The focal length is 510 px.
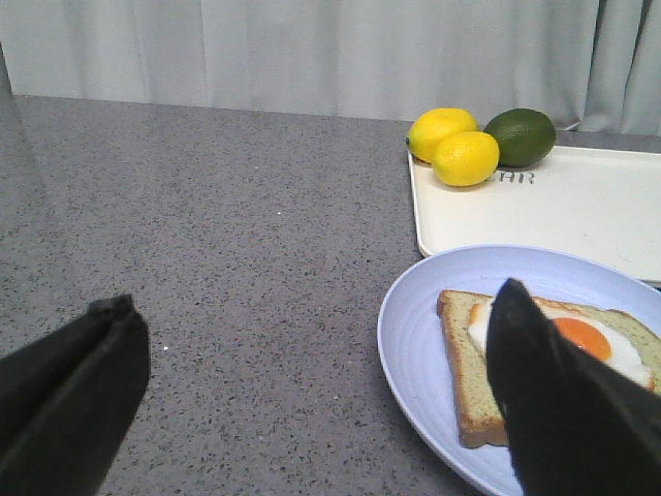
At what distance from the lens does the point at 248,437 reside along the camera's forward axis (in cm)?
29.0

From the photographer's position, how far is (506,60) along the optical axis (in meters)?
0.680

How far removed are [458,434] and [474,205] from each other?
0.283 m

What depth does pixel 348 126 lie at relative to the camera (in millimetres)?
704

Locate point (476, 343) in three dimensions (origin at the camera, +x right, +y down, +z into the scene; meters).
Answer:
(0.091, 0.075, 0.320)

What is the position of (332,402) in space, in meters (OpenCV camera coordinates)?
(0.000, 0.109, 0.313)

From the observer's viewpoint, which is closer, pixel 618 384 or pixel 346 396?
pixel 618 384

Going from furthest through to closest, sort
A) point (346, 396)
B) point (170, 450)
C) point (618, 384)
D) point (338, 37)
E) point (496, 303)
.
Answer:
point (338, 37) > point (346, 396) > point (170, 450) > point (496, 303) > point (618, 384)

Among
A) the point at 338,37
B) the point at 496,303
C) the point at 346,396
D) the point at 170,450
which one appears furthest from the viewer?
the point at 338,37

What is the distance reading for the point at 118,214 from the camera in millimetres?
487

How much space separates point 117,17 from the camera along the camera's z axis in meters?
0.682

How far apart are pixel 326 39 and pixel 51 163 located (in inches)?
14.63

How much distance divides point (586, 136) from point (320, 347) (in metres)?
0.546

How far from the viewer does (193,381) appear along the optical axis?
12.69 inches

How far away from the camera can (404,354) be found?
335mm

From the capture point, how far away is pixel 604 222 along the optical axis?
0.506 meters

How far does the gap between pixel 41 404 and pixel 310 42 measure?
670mm

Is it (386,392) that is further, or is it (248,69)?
(248,69)

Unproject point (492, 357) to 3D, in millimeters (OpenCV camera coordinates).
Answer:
(32, 26, 102)

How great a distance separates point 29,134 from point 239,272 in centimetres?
40.0

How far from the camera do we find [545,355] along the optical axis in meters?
0.084

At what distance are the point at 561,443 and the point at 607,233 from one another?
18.51 inches

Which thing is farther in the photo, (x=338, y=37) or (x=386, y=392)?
(x=338, y=37)
